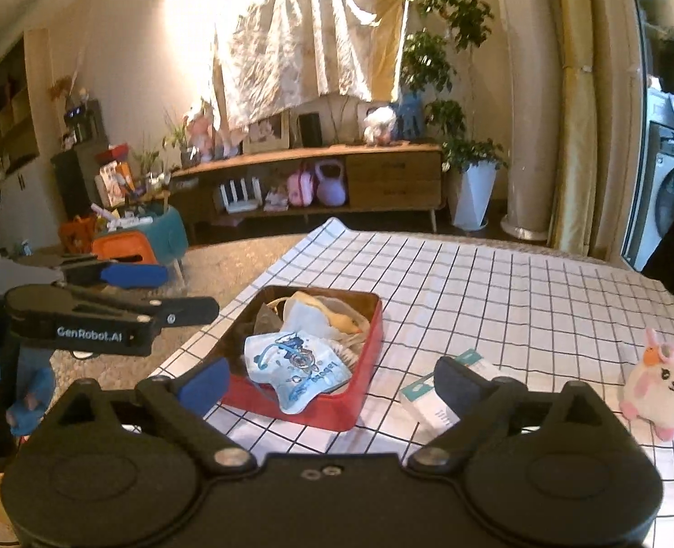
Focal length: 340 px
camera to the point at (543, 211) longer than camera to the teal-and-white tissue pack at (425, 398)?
yes
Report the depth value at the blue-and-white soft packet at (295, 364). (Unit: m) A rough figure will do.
Roughly 0.34 m.
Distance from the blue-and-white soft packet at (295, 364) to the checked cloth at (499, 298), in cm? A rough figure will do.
I'd say 36 cm.
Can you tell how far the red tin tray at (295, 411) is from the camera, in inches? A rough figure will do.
12 in, roughly.
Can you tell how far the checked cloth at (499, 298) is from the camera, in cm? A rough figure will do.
51 cm, roughly.
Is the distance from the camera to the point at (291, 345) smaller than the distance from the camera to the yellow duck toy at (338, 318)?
yes
